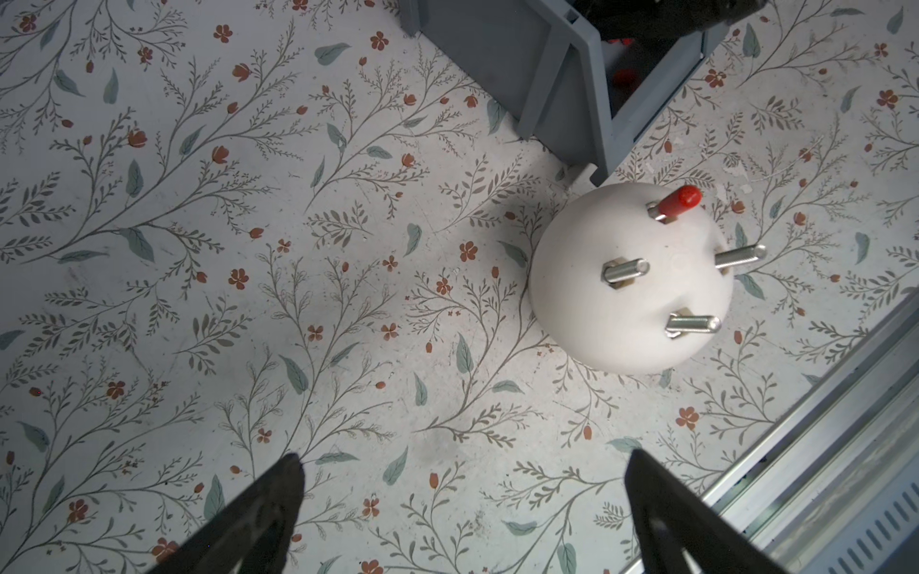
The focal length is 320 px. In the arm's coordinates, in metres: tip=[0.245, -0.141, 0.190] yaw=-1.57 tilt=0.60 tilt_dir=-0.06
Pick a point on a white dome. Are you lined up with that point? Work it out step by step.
White dome: pixel (597, 323)
Where the gripper would land if lowered vertically: (452, 380)
Error right in the picture ≈ 0.080 m
Error up in the picture ≈ 0.041 m
Picture right, in the arm's axes = (cos(yaw), sin(yaw)) = (cos(-1.57), sin(-1.57)) = (0.001, -1.000)
Picture up, in the arm's axes = (-sin(yaw), cos(yaw)) = (1.000, 0.001)
Move = error right × picture right + error up × picture up = 0.080 × (0.001, -1.000) + 0.041 × (1.000, 0.001) = (0.041, -0.080) m
Target = tip + move = (0.245, -0.141) + (0.041, -0.080) = (0.286, -0.221) m
Distance to move = √(0.041² + (-0.080)²) = 0.090 m
Lined up (within 0.02 m)? 0.090 ≥ 0.02, so no
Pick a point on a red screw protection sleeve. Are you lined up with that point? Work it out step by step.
Red screw protection sleeve: pixel (678, 201)
Where the gripper would land if lowered vertically: (452, 380)
Error right in the picture ≈ 0.106 m
Error up in the picture ≈ 0.095 m
Picture right, in the arm's axes = (cos(yaw), sin(yaw)) = (cos(-1.57), sin(-1.57)) = (0.001, -1.000)
Picture up, in the arm's axes = (-sin(yaw), cos(yaw)) = (1.000, 0.001)
Move = error right × picture right + error up × picture up = 0.106 × (0.001, -1.000) + 0.095 × (1.000, 0.001) = (0.095, -0.106) m
Target = tip + move = (0.245, -0.141) + (0.095, -0.106) = (0.340, -0.247) m
Distance to move = √(0.095² + (-0.106)²) = 0.142 m
Lined up (within 0.02 m)? 0.142 ≥ 0.02, so no
